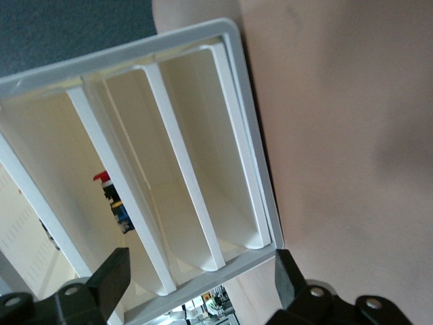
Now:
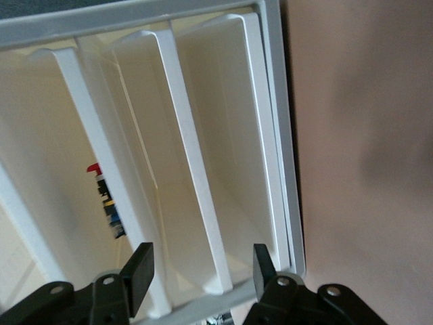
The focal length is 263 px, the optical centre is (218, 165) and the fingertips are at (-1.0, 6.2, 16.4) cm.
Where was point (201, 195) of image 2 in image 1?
[192, 190]
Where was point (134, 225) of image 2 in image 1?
[140, 220]
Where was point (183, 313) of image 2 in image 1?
[186, 289]
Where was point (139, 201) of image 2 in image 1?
[141, 201]
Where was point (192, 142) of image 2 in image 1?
[180, 147]
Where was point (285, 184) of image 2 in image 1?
[259, 174]
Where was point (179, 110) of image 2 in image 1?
[168, 123]
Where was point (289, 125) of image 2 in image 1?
[257, 127]
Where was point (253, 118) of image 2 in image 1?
[228, 124]
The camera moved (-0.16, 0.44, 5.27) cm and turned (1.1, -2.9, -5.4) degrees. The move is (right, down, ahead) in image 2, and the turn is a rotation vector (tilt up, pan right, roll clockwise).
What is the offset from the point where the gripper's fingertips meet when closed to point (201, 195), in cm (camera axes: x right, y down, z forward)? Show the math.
Same point in image 1: (192, 190)
Lens distortion: small
Without the rotation = (192, 190) rotated by (-1.1, 2.9, 5.4) degrees = (203, 193)
Disparity in x = 203 − 201 = 2 px, too small to triangulate
Estimated depth ≈ 22.1 cm
Right of the camera = (x − centre x) × depth ÷ focal length = (201 − 218) × 22.1 ÷ 263 = -1.4 cm
Down from the camera = (y − centre y) × depth ÷ focal length = (195 − 165) × 22.1 ÷ 263 = 2.5 cm
Offset = (right, down, depth) − fingertips = (-1.4, 2.5, 22.1) − (-1.0, 6.2, 16.4) = (-0.4, -3.7, 5.7) cm
Is that point where the fingertips would close? no
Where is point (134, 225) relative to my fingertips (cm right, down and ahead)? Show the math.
Same point in image 1: (140, 220)
Lens distortion: small
Without the rotation = (140, 220) rotated by (-1.1, 2.9, 5.4) degrees = (149, 218)
Disparity in x = 149 − 134 = 15 px
Pixels from centre = 149 − 218 = -69 px
Depth = (focal length × move right − pixels from centre × move ahead) ÷ disparity = (263 × (-0.16) − (-69) × 5.27) ÷ 15 = (-42.08 − (-363.63)) ÷ 15 = 321.55 ÷ 15 = 21.4 cm
Right of the camera = (x − centre x) × depth ÷ focal length = (134 − 218) × 21.4 ÷ 263 = -6.8 cm
Down from the camera = (y − centre y) × depth ÷ focal length = (225 − 165) × 21.4 ÷ 263 = 4.9 cm
Offset = (right, down, depth) − fingertips = (-6.8, 4.9, 21.4) − (-1.0, 6.2, 16.4) = (-5.8, -1.3, 5.0) cm
Is that point where the fingertips would close? no
